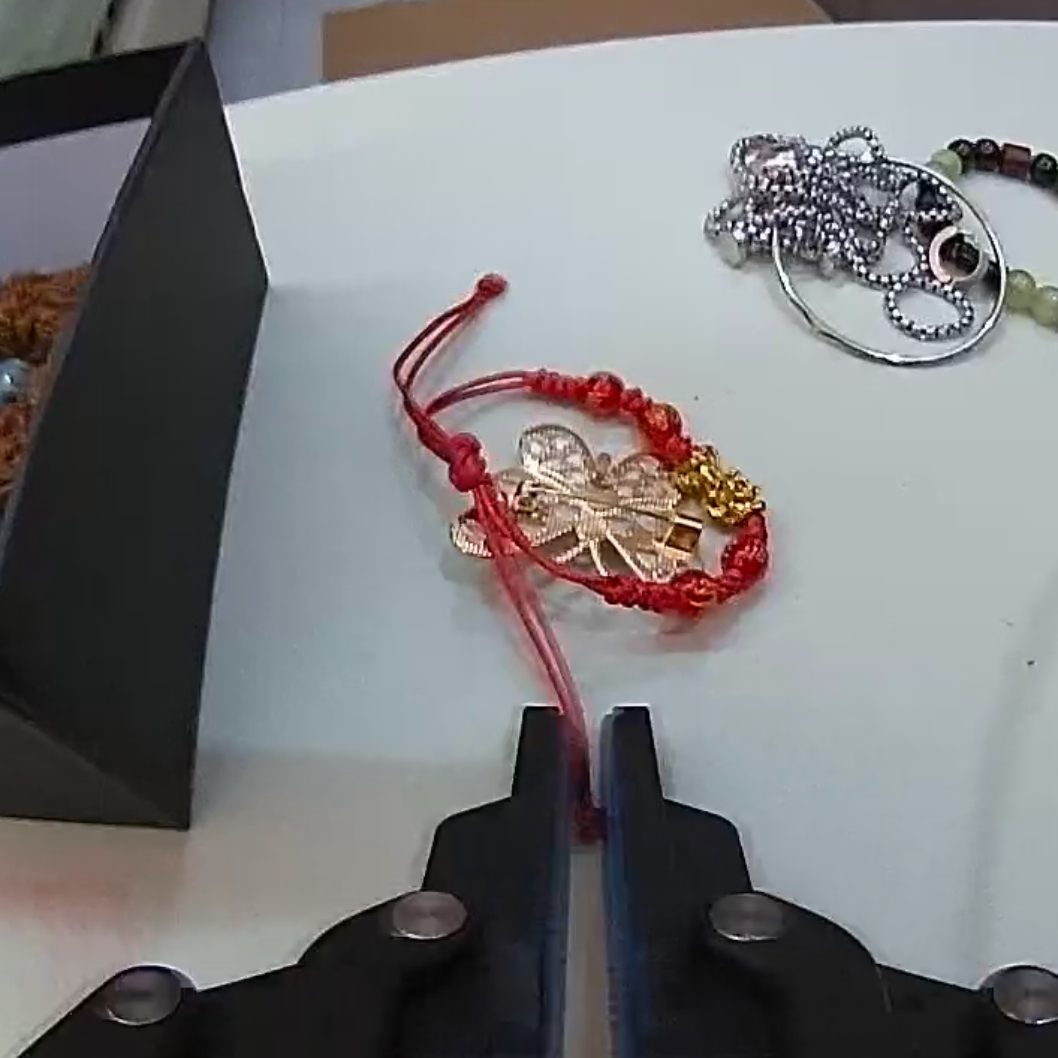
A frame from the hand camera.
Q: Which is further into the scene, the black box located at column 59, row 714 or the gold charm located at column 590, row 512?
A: gold charm
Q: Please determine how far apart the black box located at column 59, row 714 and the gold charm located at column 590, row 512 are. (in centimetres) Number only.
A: 8.4
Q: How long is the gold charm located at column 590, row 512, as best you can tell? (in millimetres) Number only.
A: 34
